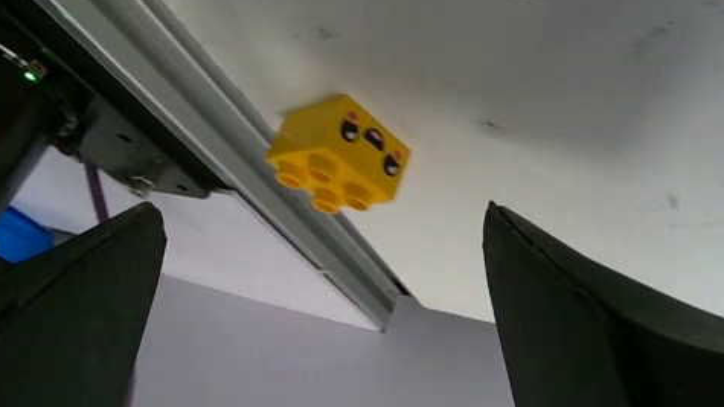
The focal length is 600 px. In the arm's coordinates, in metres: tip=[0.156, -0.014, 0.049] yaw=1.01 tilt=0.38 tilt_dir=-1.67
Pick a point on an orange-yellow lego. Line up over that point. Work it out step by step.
Orange-yellow lego: pixel (333, 150)
Going straight down, the gripper lands at: (378, 82)
Error right in the image: about -0.008 m
Error up in the image: about -0.016 m
Image right, in the arm's axes = (cos(yaw), sin(yaw)) = (cos(1.01), sin(1.01)) = (0.532, 0.847)
Image up, in the arm's axes = (-sin(yaw), cos(yaw)) = (-0.847, 0.532)
Move = error right * image right + error up * image up = -0.008 * (0.532, 0.847) + (-0.016) * (-0.847, 0.532) = (0.009, -0.015) m
New position = tip + move = (0.156, -0.014) + (0.009, -0.015) = (0.165, -0.029) m
Distance to move = sqrt(0.009^2 + (-0.015)^2) = 0.017 m
Lined up before moving (within 0.02 m)? 0.017 < 0.02, so yes
